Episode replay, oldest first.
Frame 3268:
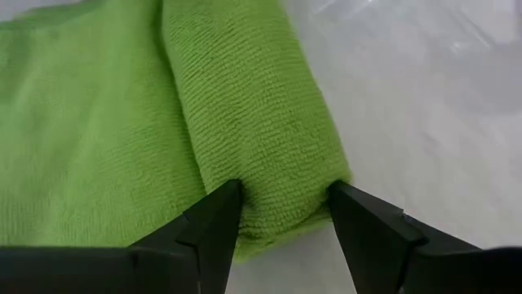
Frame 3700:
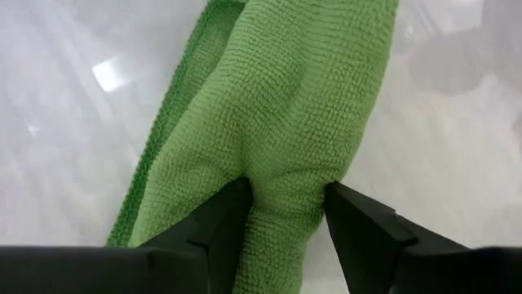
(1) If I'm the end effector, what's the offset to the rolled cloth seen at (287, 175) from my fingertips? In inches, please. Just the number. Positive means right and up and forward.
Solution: 0.0, 0.5, -0.3
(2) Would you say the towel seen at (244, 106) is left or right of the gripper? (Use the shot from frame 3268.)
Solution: left
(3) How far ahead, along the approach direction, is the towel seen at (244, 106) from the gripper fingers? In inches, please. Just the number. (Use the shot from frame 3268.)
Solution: 0.4
